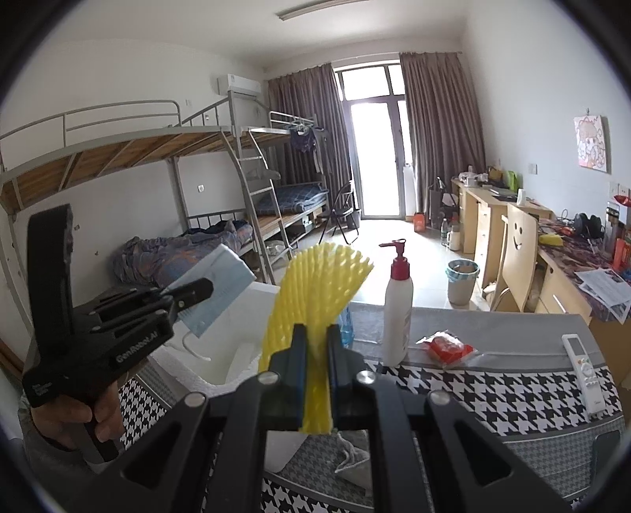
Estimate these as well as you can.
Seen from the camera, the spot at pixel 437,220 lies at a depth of 293 centimeters.
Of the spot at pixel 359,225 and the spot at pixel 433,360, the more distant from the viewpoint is the spot at pixel 359,225.
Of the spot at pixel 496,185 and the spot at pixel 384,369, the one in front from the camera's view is the spot at pixel 384,369.
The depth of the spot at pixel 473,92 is 222 centimeters.
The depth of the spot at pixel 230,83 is 249 centimeters.
